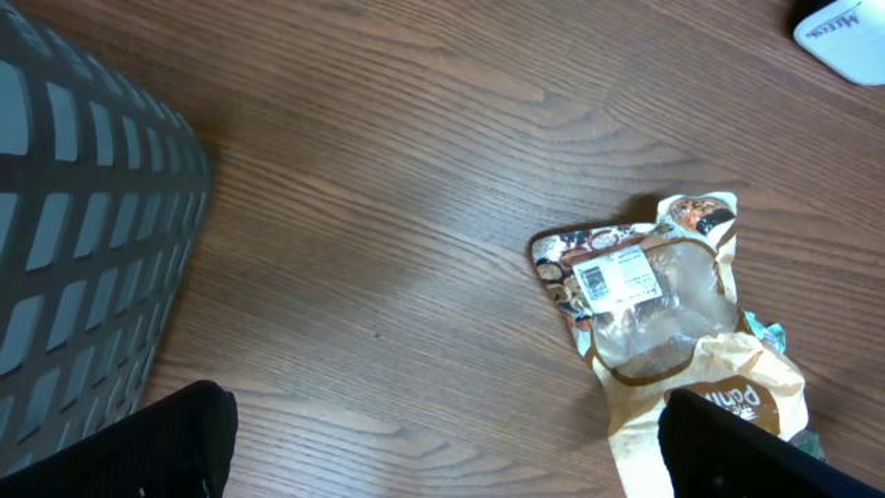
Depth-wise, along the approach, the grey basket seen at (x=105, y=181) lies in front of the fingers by 9.5 cm.
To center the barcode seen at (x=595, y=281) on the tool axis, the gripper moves 10.8 cm to the right and 8.9 cm down.
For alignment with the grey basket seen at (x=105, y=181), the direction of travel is left.
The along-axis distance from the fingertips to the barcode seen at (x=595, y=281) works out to 20.8 cm.
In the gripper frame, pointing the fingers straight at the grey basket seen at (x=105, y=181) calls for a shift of 13.0 cm to the left and 2.0 cm up.
